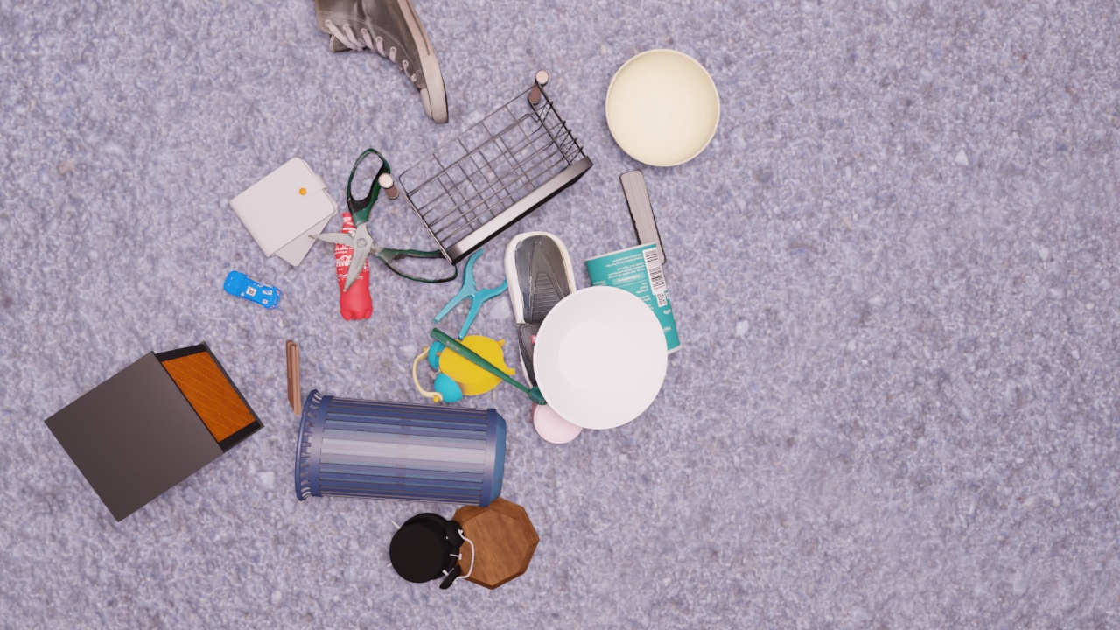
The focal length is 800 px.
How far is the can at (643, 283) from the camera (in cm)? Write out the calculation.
Edge pixels: (643, 244), (670, 353)
Physical span parallel to the image plane ≈ 14.9 cm
Apparent span = √((670 - 643)² + (353 - 244)²) = 112 px
Depth = focal length · physical span / apparent span = 800 · 14.9 / 112 = 106.4 cm
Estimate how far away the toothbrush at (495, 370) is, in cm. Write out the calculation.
Edge pixels: (431, 330), (545, 400)
Physical span parallel to the image plane ≈ 17.1 cm
Apparent span = √((545 - 431)² + (400 - 330)²) = 134 px
Depth = focal length · physical span / apparent span = 800 · 17.1 / 134 = 102.1 cm
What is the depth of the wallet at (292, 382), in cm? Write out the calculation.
Edge pixels: (291, 340), (295, 415)
Physical span parallel to the image plane ≈ 9.6 cm
Apparent span = √((295 - 291)² + (415 - 340)²) = 75 px
Depth = focal length · physical span / apparent span = 800 · 9.6 / 75 = 102.4 cm
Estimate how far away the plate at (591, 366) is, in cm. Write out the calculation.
Edge pixels: (599, 285), (599, 430)
Physical span parallel to the image plane ≈ 17.9 cm
Apparent span = 430 - 285 = 145 px
Depth = focal length · physical span / apparent span = 800 · 17.9 / 145 = 98.8 cm
